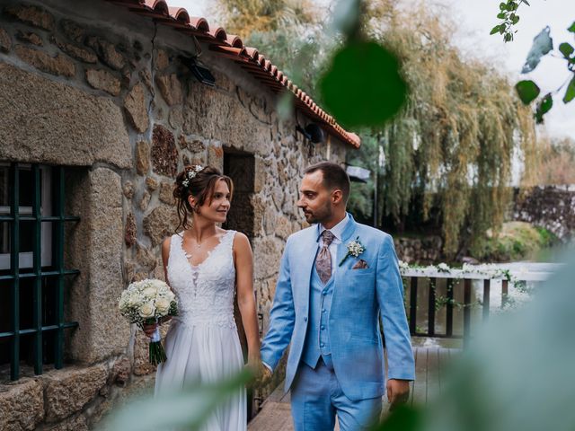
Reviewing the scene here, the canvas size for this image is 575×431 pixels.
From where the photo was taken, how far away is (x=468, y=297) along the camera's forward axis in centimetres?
593

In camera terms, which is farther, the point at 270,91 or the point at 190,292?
the point at 270,91

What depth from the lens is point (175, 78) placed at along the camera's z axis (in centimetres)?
326

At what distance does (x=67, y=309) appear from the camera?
276 cm

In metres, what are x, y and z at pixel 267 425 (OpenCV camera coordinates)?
(-0.12, 1.21, 3.71)

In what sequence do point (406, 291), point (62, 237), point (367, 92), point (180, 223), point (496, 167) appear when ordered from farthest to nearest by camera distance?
point (496, 167) → point (406, 291) → point (180, 223) → point (62, 237) → point (367, 92)

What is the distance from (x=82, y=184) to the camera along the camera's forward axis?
2.68 m

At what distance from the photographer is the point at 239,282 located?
2.99m

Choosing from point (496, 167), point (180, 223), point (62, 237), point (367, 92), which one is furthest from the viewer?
point (496, 167)

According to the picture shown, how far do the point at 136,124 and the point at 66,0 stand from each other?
2.04ft

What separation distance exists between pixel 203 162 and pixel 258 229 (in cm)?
109

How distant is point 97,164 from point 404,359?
4.87 feet

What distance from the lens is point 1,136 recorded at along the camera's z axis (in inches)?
86.9

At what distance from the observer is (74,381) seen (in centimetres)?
259

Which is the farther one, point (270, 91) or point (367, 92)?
point (270, 91)

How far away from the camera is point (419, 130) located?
985 centimetres

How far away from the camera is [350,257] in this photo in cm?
254

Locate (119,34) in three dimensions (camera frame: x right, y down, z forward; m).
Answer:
(-0.74, -0.80, 2.85)

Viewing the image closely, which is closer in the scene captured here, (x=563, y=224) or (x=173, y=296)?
(x=173, y=296)

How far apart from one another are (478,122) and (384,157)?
1.75 metres

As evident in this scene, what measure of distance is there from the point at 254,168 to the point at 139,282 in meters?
1.87

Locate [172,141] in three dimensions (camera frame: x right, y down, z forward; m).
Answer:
(-0.59, -0.38, 3.29)

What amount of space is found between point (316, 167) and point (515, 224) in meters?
14.4
